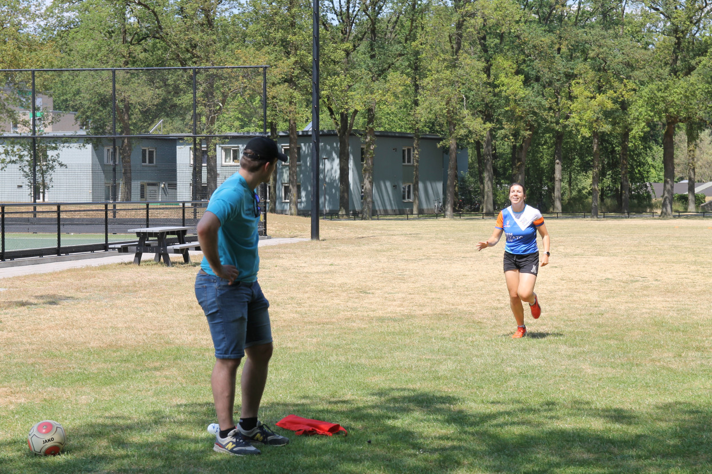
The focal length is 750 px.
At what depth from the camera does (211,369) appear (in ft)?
23.9

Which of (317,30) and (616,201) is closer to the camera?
(317,30)

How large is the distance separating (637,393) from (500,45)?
53996 mm

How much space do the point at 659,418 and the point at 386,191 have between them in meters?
61.0

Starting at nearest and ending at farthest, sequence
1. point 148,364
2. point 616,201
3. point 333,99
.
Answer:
point 148,364, point 333,99, point 616,201

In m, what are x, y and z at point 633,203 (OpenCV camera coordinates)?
(25.17, -3.03, 68.19)

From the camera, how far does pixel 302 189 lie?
63.7 meters

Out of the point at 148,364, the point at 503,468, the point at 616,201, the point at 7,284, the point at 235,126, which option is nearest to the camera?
the point at 503,468

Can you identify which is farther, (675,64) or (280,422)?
(675,64)

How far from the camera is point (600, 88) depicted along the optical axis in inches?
2099

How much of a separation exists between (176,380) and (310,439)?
7.30ft

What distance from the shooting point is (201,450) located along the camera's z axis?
4754 mm

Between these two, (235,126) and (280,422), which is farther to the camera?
(235,126)

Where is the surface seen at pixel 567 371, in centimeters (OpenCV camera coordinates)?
(199, 127, 710)

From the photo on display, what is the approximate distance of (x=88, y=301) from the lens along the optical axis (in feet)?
38.2

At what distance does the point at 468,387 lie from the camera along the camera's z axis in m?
6.49

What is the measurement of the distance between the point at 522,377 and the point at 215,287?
3.45m

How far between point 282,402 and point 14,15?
143 ft

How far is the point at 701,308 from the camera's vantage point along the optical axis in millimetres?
11281

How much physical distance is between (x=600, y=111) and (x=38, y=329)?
1841 inches

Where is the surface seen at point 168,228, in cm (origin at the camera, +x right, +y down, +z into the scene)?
(-432, -19, 1741)

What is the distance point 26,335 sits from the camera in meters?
8.80

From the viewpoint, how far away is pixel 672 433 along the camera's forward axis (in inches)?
200
